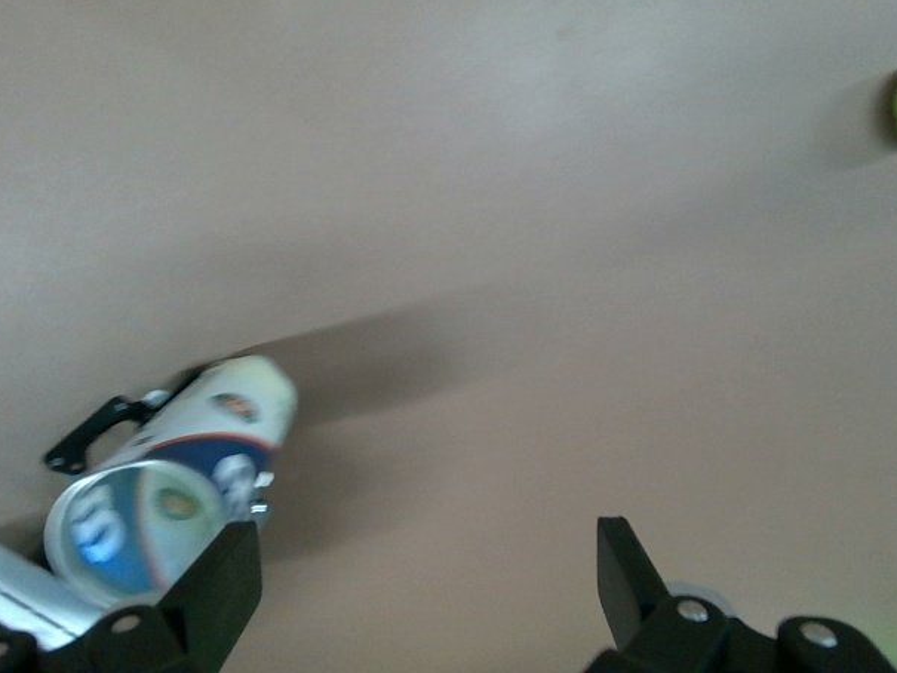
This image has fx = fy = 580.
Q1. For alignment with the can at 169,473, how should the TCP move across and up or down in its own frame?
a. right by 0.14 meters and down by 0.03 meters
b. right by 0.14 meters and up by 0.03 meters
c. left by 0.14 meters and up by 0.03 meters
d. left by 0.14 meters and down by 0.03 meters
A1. d. left by 0.14 meters and down by 0.03 meters

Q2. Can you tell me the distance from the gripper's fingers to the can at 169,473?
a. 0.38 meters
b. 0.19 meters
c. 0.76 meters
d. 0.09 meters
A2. b. 0.19 meters

